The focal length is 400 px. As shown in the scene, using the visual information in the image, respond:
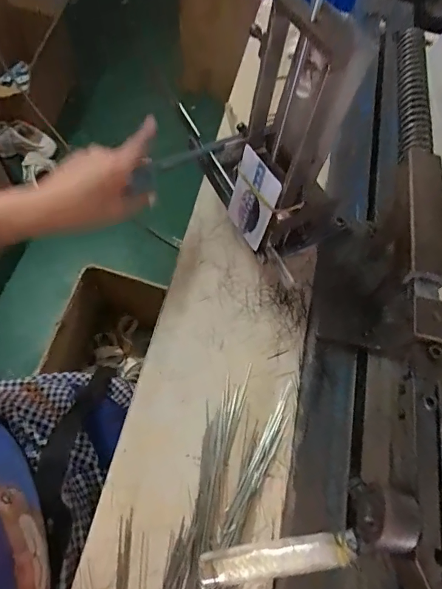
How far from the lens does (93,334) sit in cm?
102.1

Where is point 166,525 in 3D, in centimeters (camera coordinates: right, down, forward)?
(-4.7, 20.0, 34.7)

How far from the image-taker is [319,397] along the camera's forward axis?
0.377m

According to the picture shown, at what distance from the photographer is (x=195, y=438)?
1.249 ft

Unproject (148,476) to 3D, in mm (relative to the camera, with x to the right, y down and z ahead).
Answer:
(-66, 166, 363)

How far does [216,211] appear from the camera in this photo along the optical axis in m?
0.497

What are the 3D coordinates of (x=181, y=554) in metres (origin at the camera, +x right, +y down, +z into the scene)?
(-0.034, 0.220, 0.337)

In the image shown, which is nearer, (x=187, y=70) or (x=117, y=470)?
(x=117, y=470)

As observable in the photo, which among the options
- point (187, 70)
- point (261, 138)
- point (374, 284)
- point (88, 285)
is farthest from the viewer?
point (187, 70)

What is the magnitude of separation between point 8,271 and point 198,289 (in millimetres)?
877

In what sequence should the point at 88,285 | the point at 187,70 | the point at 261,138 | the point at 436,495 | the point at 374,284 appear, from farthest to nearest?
the point at 187,70 → the point at 88,285 → the point at 374,284 → the point at 261,138 → the point at 436,495

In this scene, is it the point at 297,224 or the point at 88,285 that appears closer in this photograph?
the point at 297,224

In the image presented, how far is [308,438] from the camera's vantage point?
0.361 metres

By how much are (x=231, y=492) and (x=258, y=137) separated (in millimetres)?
315

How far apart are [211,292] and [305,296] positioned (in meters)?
0.108

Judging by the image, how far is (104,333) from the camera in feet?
3.367

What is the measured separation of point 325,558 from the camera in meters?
0.228

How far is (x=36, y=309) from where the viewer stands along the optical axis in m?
1.203

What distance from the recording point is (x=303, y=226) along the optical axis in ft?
1.204

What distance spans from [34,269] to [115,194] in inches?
34.82

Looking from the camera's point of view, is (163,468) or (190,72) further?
(190,72)

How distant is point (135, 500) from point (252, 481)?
10.6 centimetres

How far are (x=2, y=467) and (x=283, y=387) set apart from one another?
0.255m
